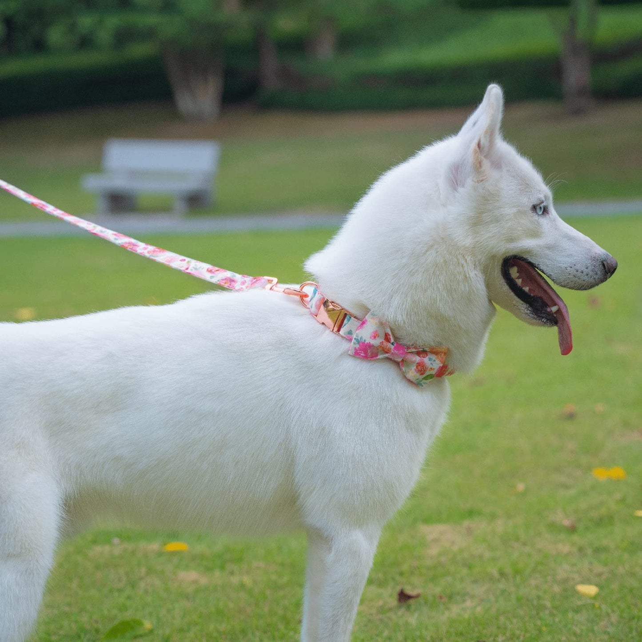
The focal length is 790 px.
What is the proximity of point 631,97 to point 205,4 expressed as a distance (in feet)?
49.5

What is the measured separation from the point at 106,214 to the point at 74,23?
42.6 ft

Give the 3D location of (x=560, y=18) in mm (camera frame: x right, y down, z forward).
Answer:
(8123, -10264, 26844)

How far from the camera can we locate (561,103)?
28.4 metres

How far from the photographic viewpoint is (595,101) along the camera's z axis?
28.2 meters

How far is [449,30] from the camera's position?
33094mm

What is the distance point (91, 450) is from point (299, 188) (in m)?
17.8

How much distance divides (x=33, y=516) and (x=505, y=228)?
1.58 m

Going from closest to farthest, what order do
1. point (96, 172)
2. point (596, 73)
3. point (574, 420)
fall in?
1. point (574, 420)
2. point (96, 172)
3. point (596, 73)

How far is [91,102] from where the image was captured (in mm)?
32344

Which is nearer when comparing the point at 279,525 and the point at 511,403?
the point at 279,525

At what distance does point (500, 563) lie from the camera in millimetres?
3574

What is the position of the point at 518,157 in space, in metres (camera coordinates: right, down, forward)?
(0.61, -0.51, 2.46)

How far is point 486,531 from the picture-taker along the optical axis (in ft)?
12.7

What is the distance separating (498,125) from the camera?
7.48ft

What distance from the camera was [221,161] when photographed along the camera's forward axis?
2377cm

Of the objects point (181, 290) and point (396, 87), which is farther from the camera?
point (396, 87)

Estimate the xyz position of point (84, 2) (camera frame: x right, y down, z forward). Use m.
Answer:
(-8.15, -10.97, 27.25)

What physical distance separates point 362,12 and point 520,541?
2867 centimetres

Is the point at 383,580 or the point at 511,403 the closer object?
the point at 383,580

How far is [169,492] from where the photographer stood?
239cm

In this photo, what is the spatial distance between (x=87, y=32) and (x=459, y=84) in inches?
539

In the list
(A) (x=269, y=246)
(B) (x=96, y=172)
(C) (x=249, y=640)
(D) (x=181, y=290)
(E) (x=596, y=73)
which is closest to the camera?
(C) (x=249, y=640)
